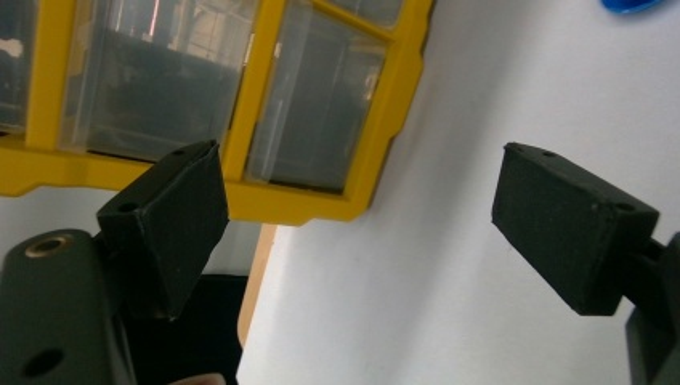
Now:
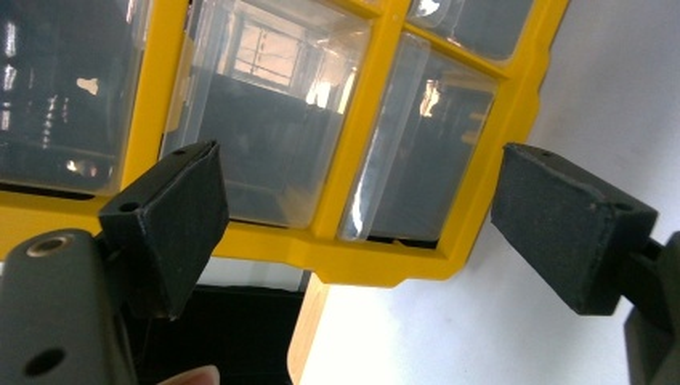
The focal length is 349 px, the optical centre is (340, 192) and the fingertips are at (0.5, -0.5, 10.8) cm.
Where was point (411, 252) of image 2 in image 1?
[315, 194]
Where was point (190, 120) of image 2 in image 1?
[90, 64]
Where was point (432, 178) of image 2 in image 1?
[331, 130]
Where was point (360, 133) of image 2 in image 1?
[256, 87]
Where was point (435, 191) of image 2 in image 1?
[335, 142]
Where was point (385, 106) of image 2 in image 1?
[278, 63]
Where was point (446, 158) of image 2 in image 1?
[344, 112]
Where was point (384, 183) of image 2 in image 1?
[281, 131]
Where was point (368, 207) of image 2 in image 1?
[269, 152]
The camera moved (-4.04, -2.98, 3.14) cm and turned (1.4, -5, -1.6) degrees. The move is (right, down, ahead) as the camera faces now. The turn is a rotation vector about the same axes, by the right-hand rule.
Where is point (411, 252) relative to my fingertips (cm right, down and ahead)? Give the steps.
Match in image 1: (315, 194)
Lens distortion: small
Without the rotation = (315, 194) rotated by (-1.4, 5, 1.6) degrees = (345, 202)
Shift in x = 345 - 411 = -66 px
Pixels from centre = 345 - 340 = 5 px
Depth = (focal length * move right - pixels from centre * move ahead) / shift = (349 * (-4.04) - 5 * 3.14) / (-66) = (-1409.96 - 15.7) / (-66) = -1425.66 / (-66) = 21.6 cm
Right of the camera = (x - centre x) * depth / focal length = (411 - 340) * 21.6 / 349 = 4.4 cm
Down from the camera = (y - centre y) * depth / focal length = (252 - 192) * 21.6 / 349 = 3.7 cm
From the fingertips = (right, down, depth) - fingertips = (4.4, 3.7, 21.6) - (0.5, -0.5, 10.8) = (3.9, 4.2, 10.8) cm
Would the fingertips close on that exact spot? no
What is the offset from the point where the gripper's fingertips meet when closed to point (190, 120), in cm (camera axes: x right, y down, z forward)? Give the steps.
Match in image 1: (90, 64)
Lens distortion: small
Without the rotation = (90, 64) rotated by (-1.4, 5, 1.6) degrees = (139, 74)
Shift in x = 139 - 190 = -51 px
Pixels from centre = 139 - 340 = -201 px
Depth = (focal length * move right - pixels from centre * move ahead) / shift = (349 * (-4.04) - (-201) * 3.14) / (-51) = (-1409.96 - (-631.14)) / (-51) = -778.82 / (-51) = 15.3 cm
Right of the camera = (x - centre x) * depth / focal length = (190 - 340) * 15.3 / 349 = -6.6 cm
Down from the camera = (y - centre y) * depth / focal length = (120 - 192) * 15.3 / 349 = -3.2 cm
From the fingertips = (right, down, depth) - fingertips = (-6.6, -3.2, 15.3) - (0.5, -0.5, 10.8) = (-7.1, -2.7, 4.5) cm
Would the fingertips close on that exact spot? no
